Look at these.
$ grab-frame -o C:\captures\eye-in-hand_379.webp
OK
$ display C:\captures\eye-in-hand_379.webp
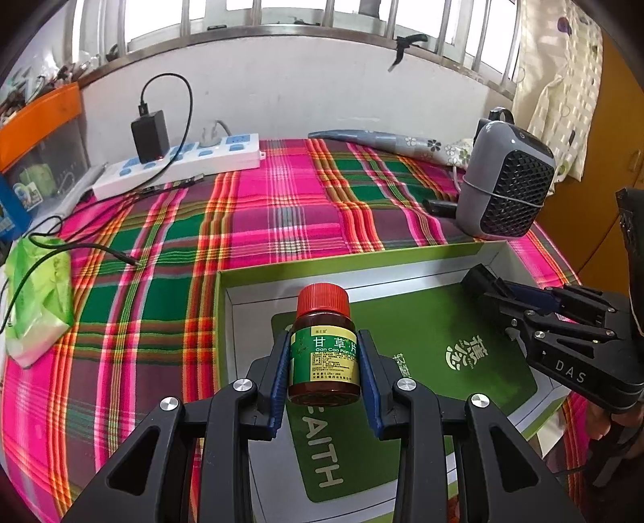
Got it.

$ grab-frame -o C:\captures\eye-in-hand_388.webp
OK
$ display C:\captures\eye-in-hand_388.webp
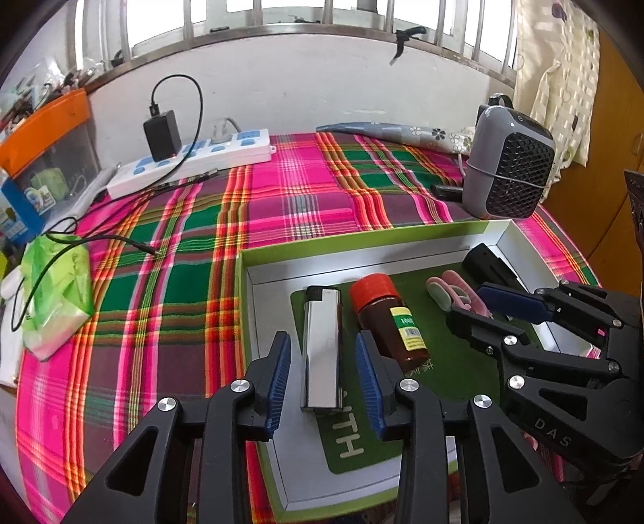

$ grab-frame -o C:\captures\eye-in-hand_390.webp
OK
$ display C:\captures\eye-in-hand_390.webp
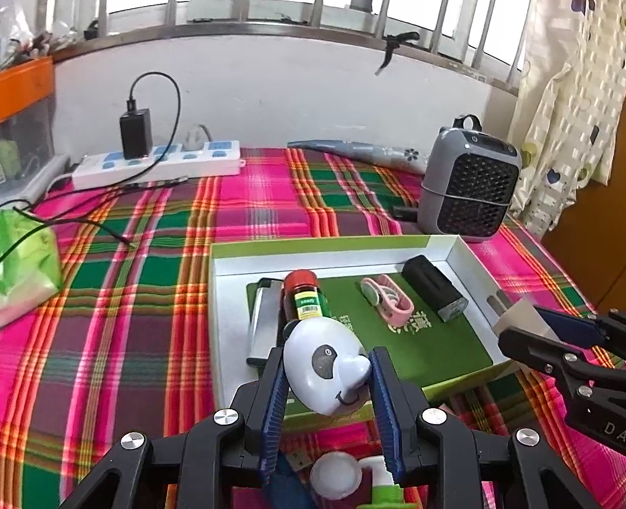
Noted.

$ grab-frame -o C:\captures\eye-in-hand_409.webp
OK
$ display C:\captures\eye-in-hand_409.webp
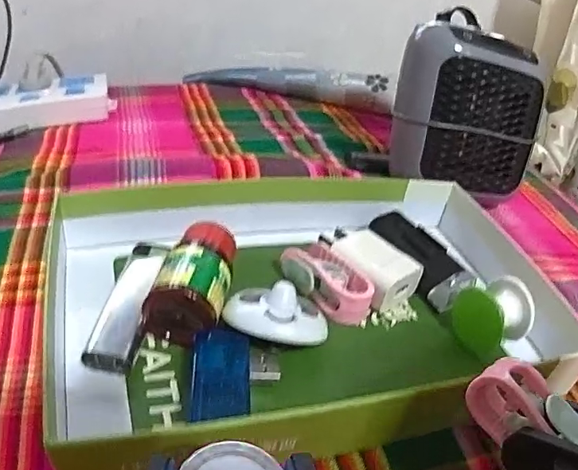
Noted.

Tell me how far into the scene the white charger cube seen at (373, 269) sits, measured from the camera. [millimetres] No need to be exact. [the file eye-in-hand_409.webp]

Maybe 238 mm.

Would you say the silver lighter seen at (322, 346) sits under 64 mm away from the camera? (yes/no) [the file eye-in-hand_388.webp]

no

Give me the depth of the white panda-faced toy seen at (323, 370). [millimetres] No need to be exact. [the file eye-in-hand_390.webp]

Depth: 105 mm.

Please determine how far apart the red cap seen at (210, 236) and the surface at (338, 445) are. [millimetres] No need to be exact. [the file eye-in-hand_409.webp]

Roughly 108 mm in a straight line.

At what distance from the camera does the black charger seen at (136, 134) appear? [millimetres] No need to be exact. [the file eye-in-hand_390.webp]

Roughly 360 mm.

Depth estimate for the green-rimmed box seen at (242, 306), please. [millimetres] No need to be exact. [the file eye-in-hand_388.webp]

122 mm.

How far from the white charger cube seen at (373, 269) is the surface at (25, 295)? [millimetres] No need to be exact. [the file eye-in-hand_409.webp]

171 mm or so.

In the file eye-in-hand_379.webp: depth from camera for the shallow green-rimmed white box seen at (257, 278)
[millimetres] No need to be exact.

144 mm.

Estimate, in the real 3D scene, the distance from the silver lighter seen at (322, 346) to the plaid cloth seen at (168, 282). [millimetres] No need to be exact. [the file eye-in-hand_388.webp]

That's roughly 131 mm.

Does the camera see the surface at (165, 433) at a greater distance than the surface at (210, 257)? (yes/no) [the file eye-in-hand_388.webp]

no

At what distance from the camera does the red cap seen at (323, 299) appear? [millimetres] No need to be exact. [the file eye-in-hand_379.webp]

Approximately 120 mm.

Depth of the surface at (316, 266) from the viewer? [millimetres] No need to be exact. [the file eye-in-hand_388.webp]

Close to 170 mm.

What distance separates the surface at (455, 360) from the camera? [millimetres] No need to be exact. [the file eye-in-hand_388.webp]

137 mm or so.

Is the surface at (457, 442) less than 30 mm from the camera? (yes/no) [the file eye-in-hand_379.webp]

no

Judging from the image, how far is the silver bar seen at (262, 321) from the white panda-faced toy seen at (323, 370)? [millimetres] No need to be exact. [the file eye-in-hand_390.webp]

Estimated: 120 mm.

